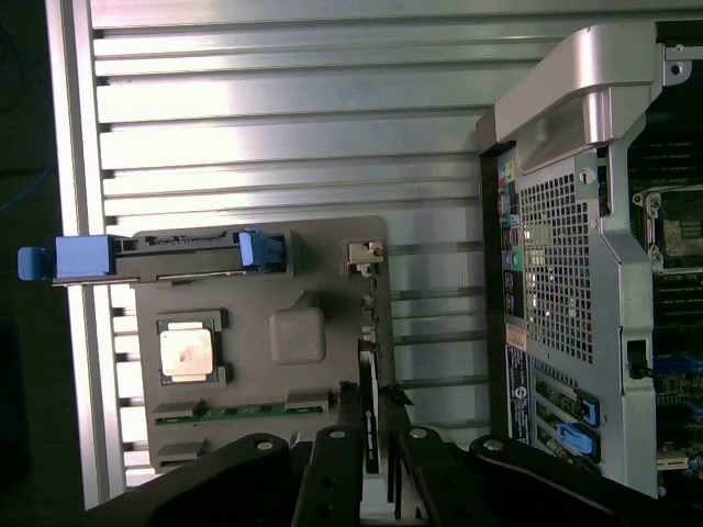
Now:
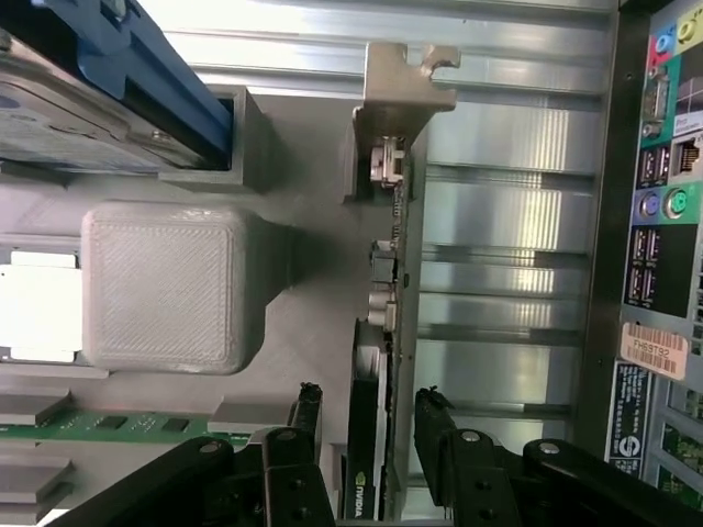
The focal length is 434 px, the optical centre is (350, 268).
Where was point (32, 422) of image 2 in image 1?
[190, 414]
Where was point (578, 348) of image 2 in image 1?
[485, 340]
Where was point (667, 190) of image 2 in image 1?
[512, 252]
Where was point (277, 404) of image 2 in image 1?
[320, 392]
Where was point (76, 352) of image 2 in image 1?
[207, 374]
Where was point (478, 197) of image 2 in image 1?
[419, 261]
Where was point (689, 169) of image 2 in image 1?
[517, 243]
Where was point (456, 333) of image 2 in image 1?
[417, 339]
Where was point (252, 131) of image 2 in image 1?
[294, 248]
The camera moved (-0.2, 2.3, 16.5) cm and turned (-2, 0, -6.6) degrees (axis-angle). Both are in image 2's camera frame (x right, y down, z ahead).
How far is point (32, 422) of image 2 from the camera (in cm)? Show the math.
In image 1: (190, 414)
Lens distortion: small
Corrected for the turn = (190, 414) rotated by (2, 0, 6.6) degrees = (177, 378)
Shift in x = 177 - 32 = 145 px
Pixels from centre = 177 - 350 = -173 px
Depth = (focal length * move right - pixels from centre * move ahead) / shift = (434 * (-0.2) - (-173) * 16.5) / 145 = (-86.8 - (-2854.5)) / 145 = 2767.7 / 145 = 19.1 cm
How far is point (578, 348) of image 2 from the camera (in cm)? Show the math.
In image 1: (485, 340)
Lens distortion: small
Corrected for the turn = (485, 340) rotated by (2, 0, 6.6) degrees = (476, 339)
Shift in x = 476 - 578 = -102 px
Pixels from centre = 476 - 350 = 126 px
Depth = (focal length * move right - pixels from centre * move ahead) / shift = (434 * (-0.2) - 126 * 16.5) / (-102) = (-86.8 - 2079) / (-102) = -2165.8 / (-102) = 21.2 cm
